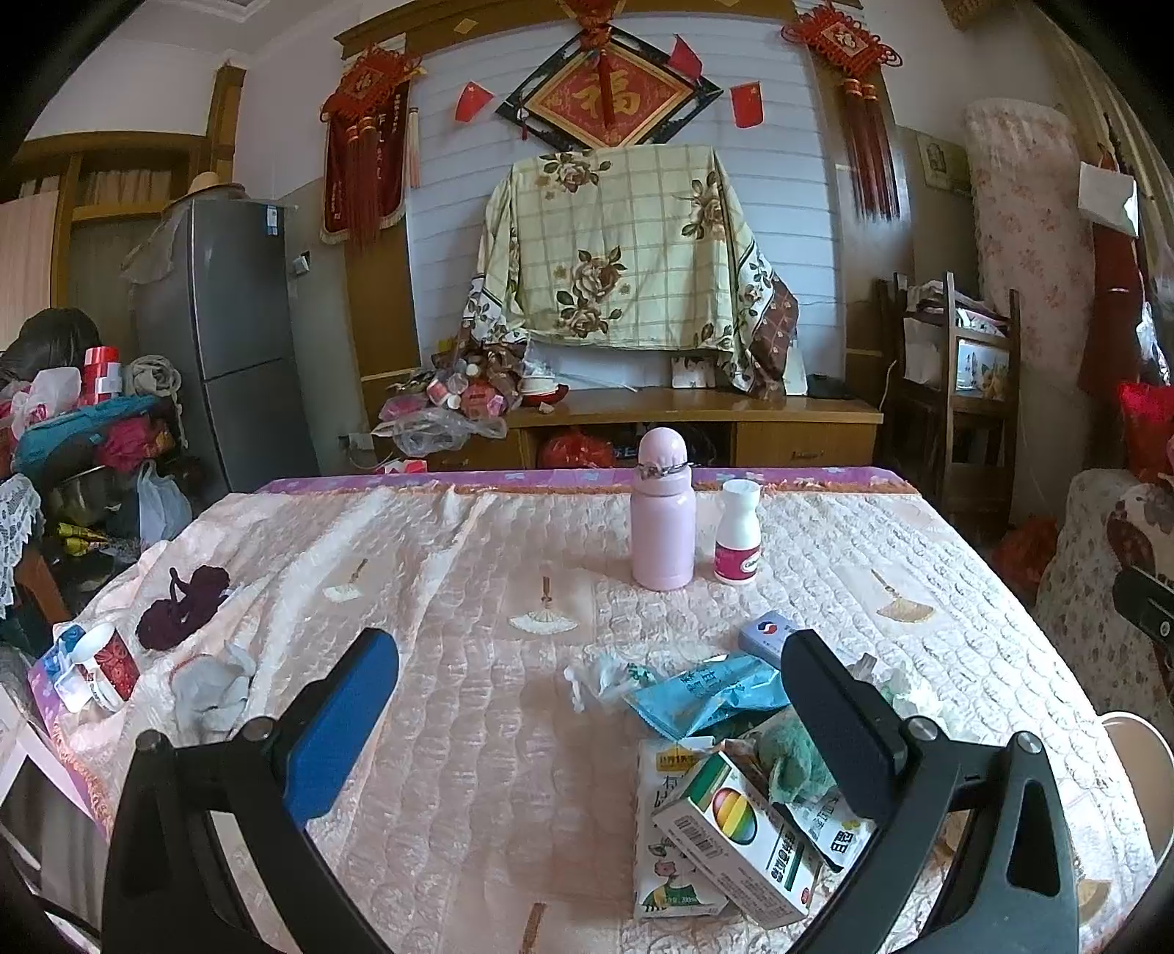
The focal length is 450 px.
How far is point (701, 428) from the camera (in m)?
1.495
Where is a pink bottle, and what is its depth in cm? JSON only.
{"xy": [661, 510], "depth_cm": 43.8}
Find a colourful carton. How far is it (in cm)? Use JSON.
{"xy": [741, 828], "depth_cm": 16.7}
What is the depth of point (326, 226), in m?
1.530
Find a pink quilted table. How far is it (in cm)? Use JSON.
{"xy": [470, 732], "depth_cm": 31.6}
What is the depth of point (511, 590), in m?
0.497
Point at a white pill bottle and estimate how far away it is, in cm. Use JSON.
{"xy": [741, 541], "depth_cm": 45.0}
